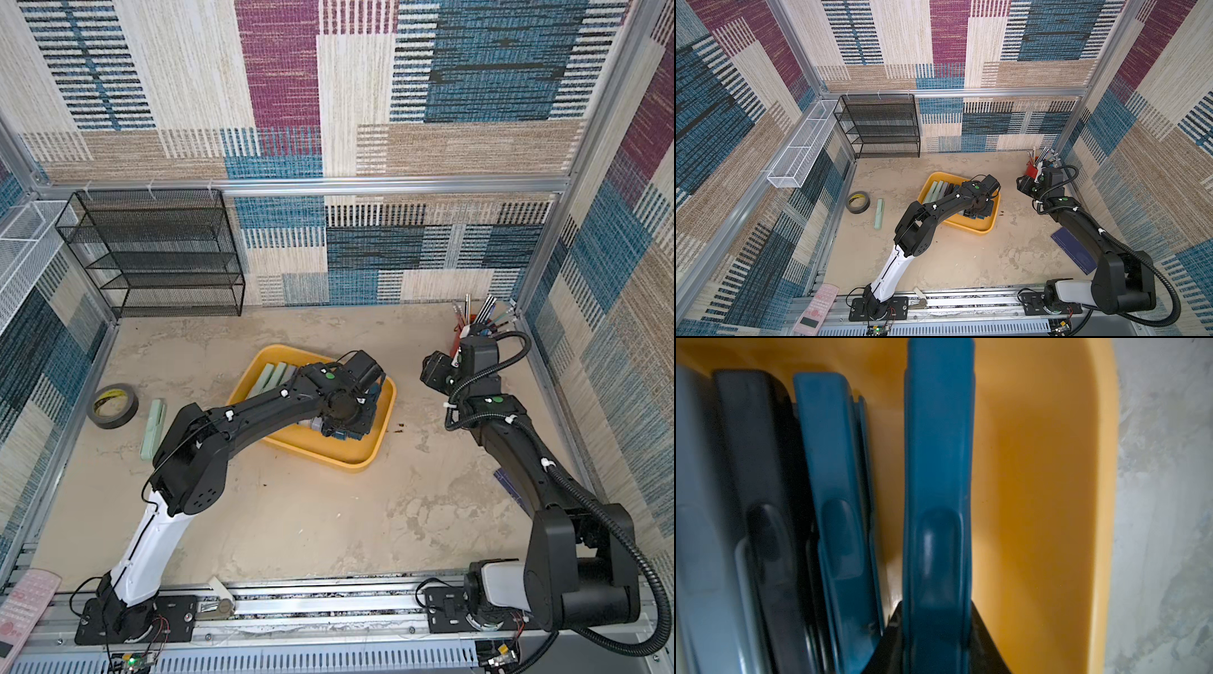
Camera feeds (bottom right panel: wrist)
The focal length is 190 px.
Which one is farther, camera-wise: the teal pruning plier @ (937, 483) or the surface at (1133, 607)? It's the surface at (1133, 607).
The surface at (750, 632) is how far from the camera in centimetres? 8 cm from the camera.
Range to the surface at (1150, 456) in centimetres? Estimated at 15 cm.
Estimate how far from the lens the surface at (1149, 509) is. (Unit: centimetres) The camera is 15 cm from the surface at (1149, 509).
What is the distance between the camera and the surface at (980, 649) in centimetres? It's roughly 6 cm from the lens.
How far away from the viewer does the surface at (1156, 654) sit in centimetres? Around 17 cm.
